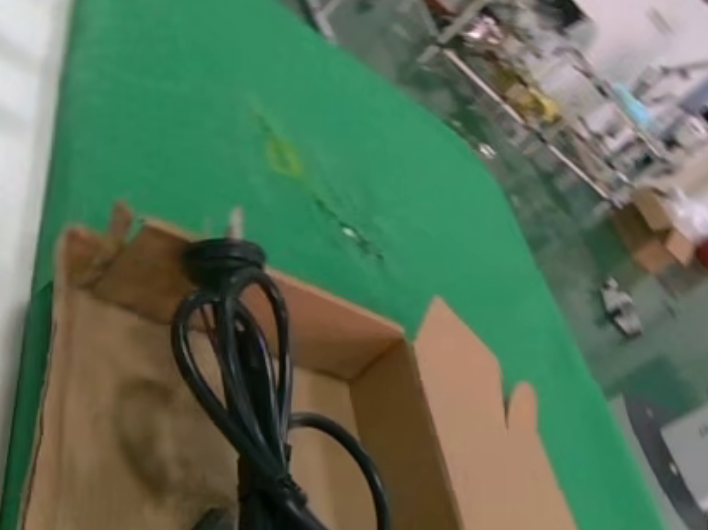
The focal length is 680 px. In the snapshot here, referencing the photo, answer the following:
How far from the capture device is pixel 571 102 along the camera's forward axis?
504.9 cm

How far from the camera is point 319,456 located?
1.239 feet

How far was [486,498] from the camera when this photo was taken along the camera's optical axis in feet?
1.337

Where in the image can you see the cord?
(254, 408)

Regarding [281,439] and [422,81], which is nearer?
[281,439]

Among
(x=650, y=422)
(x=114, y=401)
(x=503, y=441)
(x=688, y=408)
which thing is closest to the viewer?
(x=114, y=401)

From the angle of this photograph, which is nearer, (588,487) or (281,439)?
(281,439)

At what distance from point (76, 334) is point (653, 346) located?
412.8 cm

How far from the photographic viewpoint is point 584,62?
4.625m

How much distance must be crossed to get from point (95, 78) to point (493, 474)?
0.367 metres

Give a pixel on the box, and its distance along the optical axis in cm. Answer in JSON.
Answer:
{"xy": [383, 398], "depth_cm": 41.0}

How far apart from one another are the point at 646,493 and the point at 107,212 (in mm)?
559

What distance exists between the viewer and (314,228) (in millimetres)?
524

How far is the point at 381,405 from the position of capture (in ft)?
1.342

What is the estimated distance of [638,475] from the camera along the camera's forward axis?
0.654 metres

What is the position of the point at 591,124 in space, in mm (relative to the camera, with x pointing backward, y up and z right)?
(-5354, 1154, 1953)

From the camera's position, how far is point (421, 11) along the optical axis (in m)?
5.092

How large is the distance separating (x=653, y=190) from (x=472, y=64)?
1.836m

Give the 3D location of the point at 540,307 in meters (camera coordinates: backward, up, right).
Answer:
(-0.749, -0.048, 0.211)
